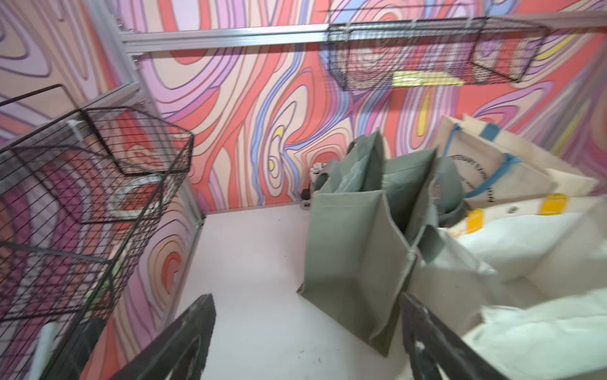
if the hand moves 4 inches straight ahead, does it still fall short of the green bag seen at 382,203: yes
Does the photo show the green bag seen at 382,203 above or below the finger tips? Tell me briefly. The green bag seen at 382,203 appears above the finger tips in the photo.
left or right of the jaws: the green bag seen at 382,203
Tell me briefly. right
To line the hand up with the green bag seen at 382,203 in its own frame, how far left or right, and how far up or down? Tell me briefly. Move the gripper 4.2 inches right and 2.5 inches down.
